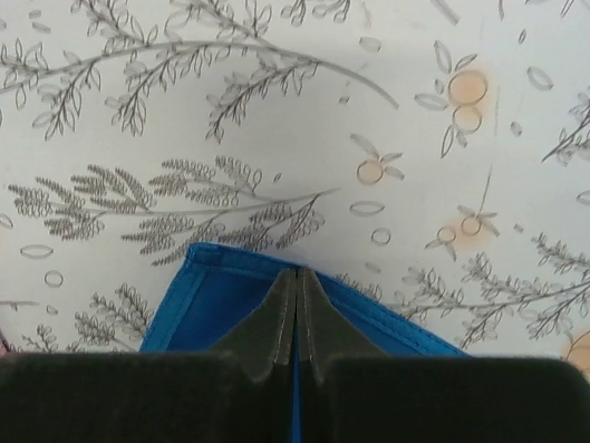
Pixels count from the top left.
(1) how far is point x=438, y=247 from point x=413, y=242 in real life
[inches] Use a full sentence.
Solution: The distance from point x=413, y=242 to point x=438, y=247 is 0.4 inches.
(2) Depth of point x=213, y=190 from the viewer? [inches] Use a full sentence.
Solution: Seen from the camera, point x=213, y=190 lies at a depth of 5.9 inches.
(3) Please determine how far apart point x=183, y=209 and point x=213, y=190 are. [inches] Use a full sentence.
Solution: The segment joining point x=183, y=209 and point x=213, y=190 has a length of 0.5 inches.
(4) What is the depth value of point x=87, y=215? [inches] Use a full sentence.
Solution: Seen from the camera, point x=87, y=215 lies at a depth of 6.0 inches.
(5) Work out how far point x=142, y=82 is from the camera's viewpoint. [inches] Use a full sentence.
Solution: The distance from the camera to point x=142, y=82 is 5.7 inches.
